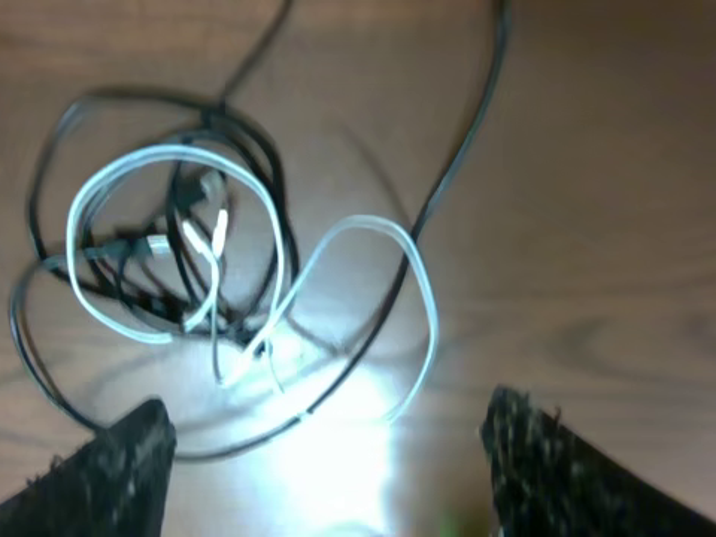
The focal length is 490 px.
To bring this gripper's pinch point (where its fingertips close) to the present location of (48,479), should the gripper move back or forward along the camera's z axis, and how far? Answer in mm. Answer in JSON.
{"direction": "back", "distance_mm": 34}

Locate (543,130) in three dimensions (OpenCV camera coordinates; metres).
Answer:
(0.105, -0.079, 0.285)

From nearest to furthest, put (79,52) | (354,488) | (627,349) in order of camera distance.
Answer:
1. (79,52)
2. (627,349)
3. (354,488)

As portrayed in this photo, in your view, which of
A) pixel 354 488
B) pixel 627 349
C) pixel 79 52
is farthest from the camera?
pixel 354 488

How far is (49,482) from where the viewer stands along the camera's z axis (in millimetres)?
59

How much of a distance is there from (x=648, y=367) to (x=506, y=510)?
286 millimetres

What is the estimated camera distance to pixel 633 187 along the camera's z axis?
11.63 inches

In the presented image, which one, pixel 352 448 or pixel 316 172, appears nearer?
pixel 316 172

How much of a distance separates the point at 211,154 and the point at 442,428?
9.21 inches

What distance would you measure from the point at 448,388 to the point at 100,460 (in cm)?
28.2

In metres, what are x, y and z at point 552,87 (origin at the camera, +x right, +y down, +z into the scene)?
(0.108, -0.101, 0.279)

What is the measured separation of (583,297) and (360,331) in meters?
0.14

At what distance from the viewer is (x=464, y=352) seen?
0.32m

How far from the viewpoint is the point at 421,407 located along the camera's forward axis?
33.0 cm

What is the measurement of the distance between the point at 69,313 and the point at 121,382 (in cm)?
5.8

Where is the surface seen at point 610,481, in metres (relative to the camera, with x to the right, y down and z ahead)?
(0.032, 0.027, 0.064)

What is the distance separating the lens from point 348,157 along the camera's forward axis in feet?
0.94

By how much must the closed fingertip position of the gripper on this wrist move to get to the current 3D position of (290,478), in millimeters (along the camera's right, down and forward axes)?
(-40, 115, 248)

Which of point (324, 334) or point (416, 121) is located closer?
point (416, 121)

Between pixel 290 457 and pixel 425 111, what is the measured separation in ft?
0.81

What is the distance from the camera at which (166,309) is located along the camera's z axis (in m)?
0.31

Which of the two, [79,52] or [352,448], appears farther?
[352,448]

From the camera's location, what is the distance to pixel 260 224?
29.4cm

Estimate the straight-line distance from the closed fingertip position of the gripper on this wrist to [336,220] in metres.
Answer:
0.21

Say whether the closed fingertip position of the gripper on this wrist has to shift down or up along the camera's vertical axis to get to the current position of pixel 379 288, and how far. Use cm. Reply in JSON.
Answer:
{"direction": "up", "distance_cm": 2.2}

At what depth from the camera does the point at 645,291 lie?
312 millimetres

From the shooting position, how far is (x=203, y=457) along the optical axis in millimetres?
337
